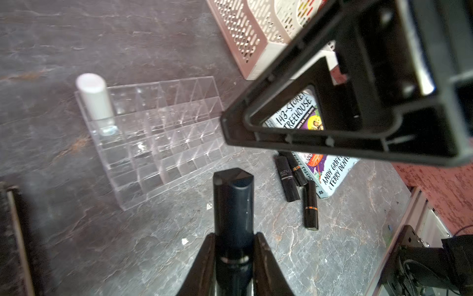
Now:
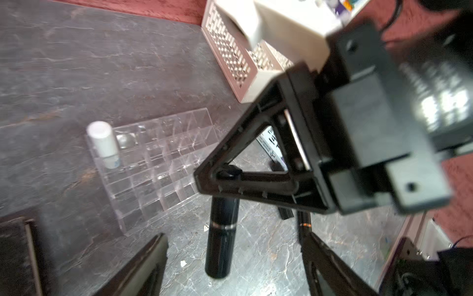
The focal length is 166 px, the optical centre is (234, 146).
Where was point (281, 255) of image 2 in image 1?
[285, 237]
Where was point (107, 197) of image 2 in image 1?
[101, 167]
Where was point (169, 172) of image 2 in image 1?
[170, 145]
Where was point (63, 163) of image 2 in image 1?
[51, 128]
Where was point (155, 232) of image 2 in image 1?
[154, 208]
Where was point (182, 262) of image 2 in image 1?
[184, 240]
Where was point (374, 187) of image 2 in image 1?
moved
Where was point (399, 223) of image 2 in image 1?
[402, 211]
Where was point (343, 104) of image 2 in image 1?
out of view
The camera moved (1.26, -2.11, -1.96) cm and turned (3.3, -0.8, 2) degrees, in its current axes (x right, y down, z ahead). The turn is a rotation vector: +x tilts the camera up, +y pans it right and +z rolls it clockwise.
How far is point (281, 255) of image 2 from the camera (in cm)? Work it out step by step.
In image 1: (285, 237)
Lens distortion: small, but non-square pixels can throw off triangulation
Depth ~ 27.0 cm
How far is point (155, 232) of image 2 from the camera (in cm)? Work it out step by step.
In image 1: (154, 208)
Lens distortion: small, but non-square pixels can throw off triangulation
Depth ~ 21.5 cm
